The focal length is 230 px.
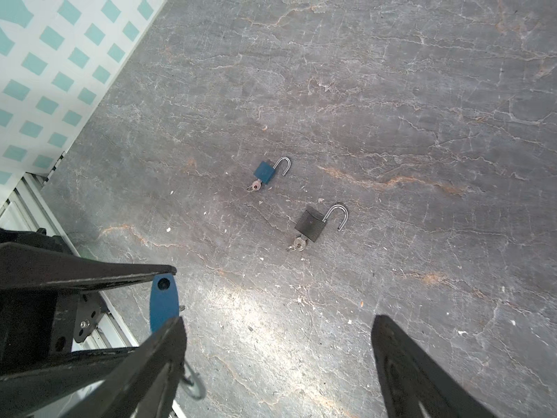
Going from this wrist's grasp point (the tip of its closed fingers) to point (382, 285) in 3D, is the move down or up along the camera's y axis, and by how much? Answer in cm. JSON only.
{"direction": "down", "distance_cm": 3.8}

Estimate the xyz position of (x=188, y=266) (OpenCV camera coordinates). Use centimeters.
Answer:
(-14.0, 8.3, 36.7)

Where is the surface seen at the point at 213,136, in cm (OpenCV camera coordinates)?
(-11.1, -11.8, 39.7)

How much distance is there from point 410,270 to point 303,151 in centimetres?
19.9

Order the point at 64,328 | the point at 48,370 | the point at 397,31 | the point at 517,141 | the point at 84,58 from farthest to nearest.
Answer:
the point at 84,58
the point at 397,31
the point at 517,141
the point at 64,328
the point at 48,370

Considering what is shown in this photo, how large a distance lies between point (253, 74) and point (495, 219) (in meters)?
0.388

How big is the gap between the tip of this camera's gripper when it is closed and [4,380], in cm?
11.8

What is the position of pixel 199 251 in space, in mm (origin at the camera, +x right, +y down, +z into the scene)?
(-122, 61, 366)

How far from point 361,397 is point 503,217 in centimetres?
24.4

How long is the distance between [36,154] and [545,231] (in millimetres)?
906

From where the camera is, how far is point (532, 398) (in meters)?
0.227

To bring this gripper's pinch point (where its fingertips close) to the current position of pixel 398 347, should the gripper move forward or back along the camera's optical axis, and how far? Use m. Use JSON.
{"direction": "back", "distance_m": 0.019}

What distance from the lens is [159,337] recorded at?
0.082 metres

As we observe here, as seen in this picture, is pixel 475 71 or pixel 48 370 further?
pixel 475 71

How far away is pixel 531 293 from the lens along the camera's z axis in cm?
24.0

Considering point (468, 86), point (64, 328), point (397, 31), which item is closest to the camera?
point (64, 328)

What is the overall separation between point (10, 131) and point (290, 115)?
1.968 feet

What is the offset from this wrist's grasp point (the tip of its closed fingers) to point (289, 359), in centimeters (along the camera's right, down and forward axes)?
(1.4, 12.9, 20.3)

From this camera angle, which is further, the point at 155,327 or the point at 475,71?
the point at 475,71

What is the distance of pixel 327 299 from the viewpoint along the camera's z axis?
29.8 centimetres

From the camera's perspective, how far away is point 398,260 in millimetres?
281

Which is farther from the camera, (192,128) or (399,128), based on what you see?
(192,128)

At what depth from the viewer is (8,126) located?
1.585 feet

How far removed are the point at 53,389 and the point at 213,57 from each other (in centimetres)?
47.1

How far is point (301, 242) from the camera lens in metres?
0.313

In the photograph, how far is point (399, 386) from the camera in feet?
0.264

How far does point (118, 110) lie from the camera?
1.592 feet
